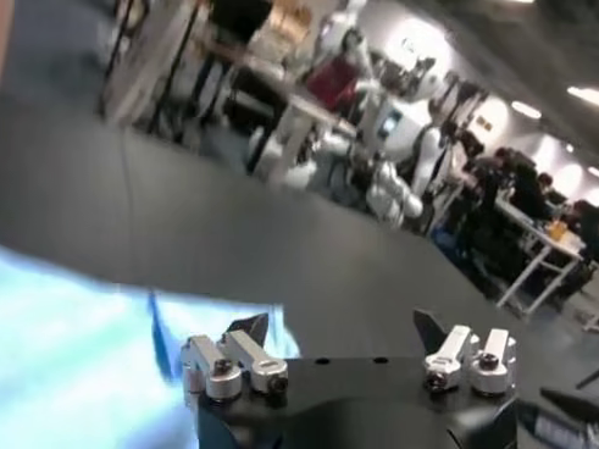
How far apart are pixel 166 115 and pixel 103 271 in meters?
2.173

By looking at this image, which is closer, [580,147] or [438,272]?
[438,272]

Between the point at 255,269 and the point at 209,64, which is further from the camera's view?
the point at 209,64

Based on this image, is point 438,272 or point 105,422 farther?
point 438,272

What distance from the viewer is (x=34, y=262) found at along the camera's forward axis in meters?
0.300

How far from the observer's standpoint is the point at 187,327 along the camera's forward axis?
1.038 ft

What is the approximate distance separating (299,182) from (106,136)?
2.635 m

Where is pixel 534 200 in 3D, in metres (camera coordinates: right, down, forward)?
(2.161, -0.218, 3.512)

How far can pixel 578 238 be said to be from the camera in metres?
3.234

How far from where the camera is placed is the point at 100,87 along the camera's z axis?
2978 mm

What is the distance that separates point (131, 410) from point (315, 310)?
8.78 inches

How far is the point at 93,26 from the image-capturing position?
4183 millimetres

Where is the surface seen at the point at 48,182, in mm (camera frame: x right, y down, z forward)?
(-230, -39, 382)

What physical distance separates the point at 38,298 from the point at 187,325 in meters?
0.100

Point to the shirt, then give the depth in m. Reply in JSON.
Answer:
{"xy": [35, 342], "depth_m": 0.247}

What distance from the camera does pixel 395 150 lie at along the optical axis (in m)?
1.977

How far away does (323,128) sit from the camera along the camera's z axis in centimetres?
214.7

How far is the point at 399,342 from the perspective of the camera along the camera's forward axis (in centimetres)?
46.4
